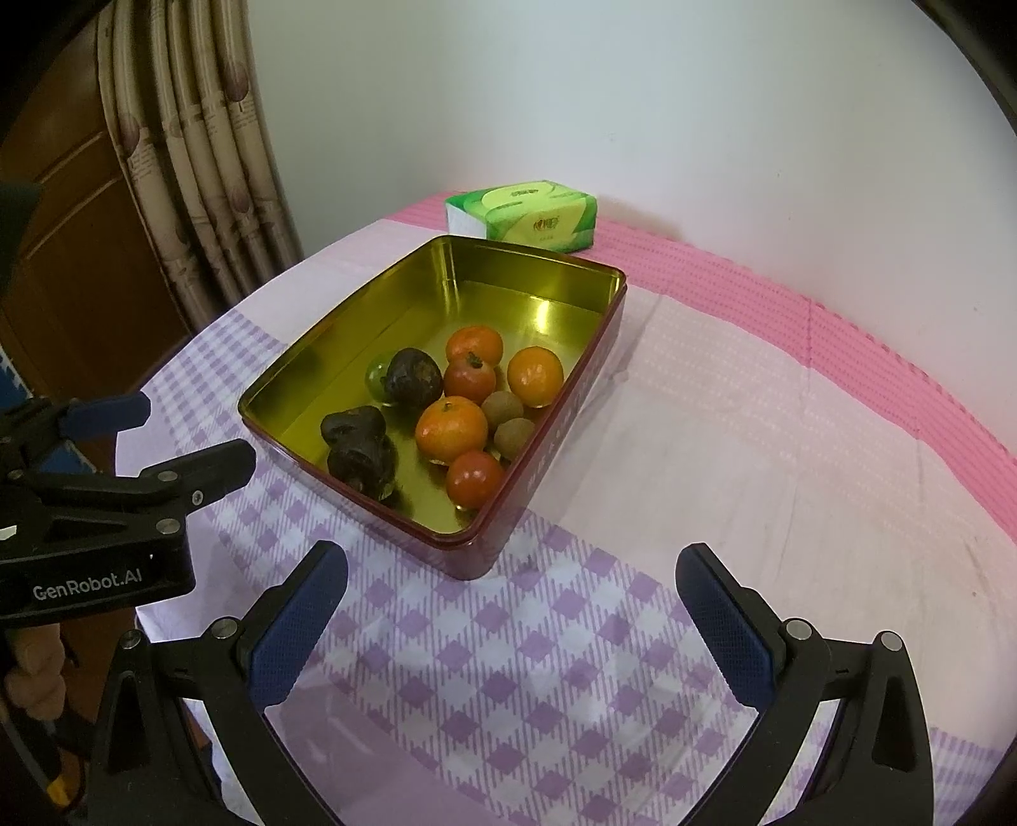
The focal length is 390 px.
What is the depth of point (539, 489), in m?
0.217
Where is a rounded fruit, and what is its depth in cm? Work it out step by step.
Position in the image: (453, 426)
Edges: (417, 445), (482, 413)
Size in pixels = √((482 - 417)² + (445 - 413)²) = 72 px
Real size ≈ 4.0 cm
Distance from the camera = focal length × real size / size in pixels = 390 × 4.0 / 72 = 21.7 cm
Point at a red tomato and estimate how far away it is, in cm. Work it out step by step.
Position in the image: (471, 380)
Edges: (446, 370), (496, 383)
Size in pixels = √((496 - 446)² + (383 - 370)²) = 52 px
Real size ≈ 3.2 cm
Distance from the camera = focal length × real size / size in pixels = 390 × 3.2 / 52 = 24.0 cm
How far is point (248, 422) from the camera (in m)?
0.195
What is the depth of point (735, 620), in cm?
6.9
